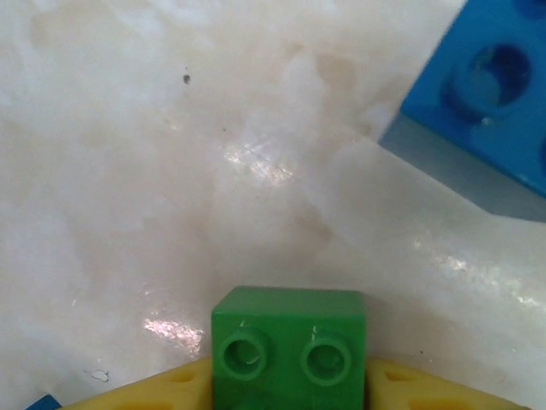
Prompt: Mirror this picture across its vertical midline: is the blue lego seen at (517,104) now right or left of centre?
(A) left
(B) right
Response: A

Prompt: If the arm on the image's right takes whichever of the two is further right, which does it take, the blue lego seen at (517,104) or the green lego seen at (288,334)?
(A) the green lego
(B) the blue lego
Response: B

Prompt: If depth is the z coordinate along the optical axis, pointing away from the lens, is the depth of the green lego seen at (288,334) lower than that of the blue lego seen at (517,104)?
(A) yes
(B) no
Response: B

Prompt: Sliding a ruler held flat across the picture from its bottom edge upward, which of the blue lego seen at (517,104) or the green lego seen at (288,334) does the ruler reach first?
(A) the blue lego
(B) the green lego
Response: B

